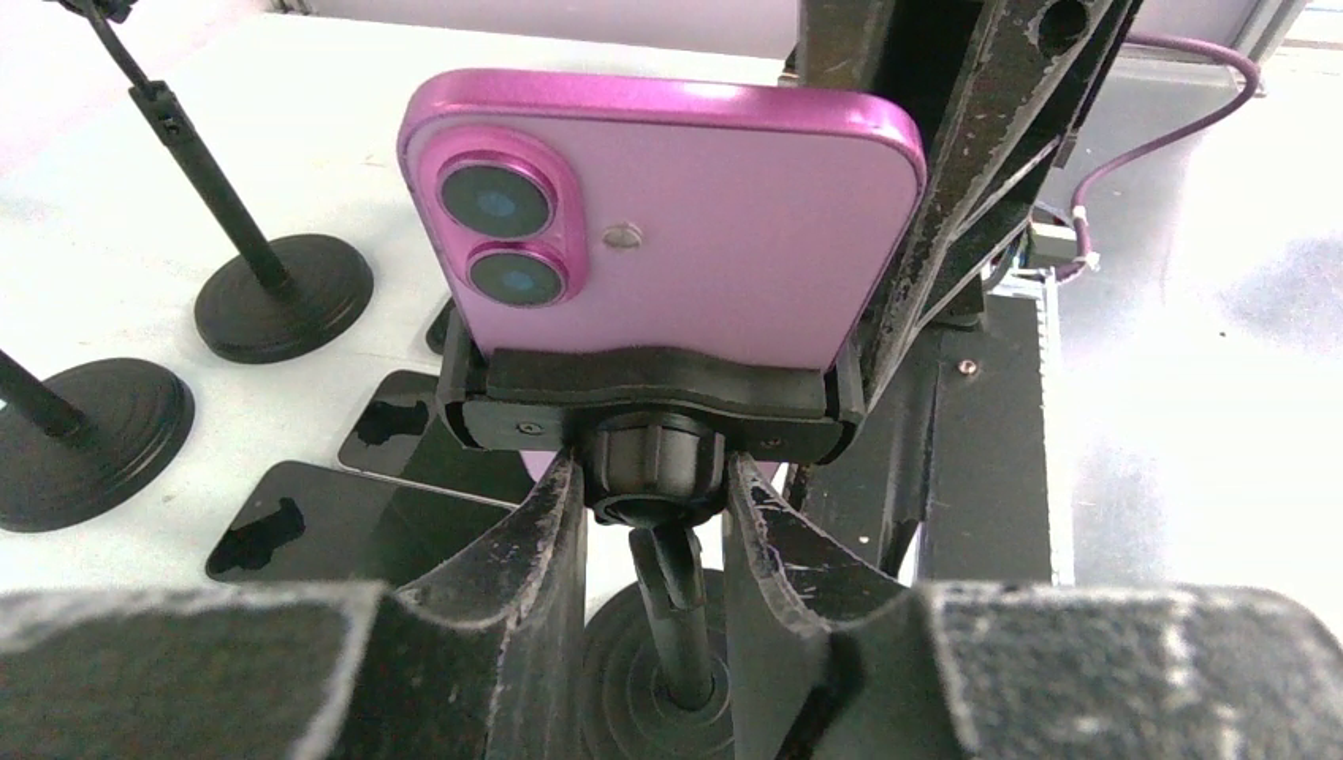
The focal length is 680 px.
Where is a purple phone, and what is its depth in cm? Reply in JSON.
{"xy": [654, 212], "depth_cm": 9.3}
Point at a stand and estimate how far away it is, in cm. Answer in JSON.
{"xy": [95, 428], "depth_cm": 38.4}
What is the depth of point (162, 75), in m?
0.690
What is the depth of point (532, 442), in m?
0.134
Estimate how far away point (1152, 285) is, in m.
0.435
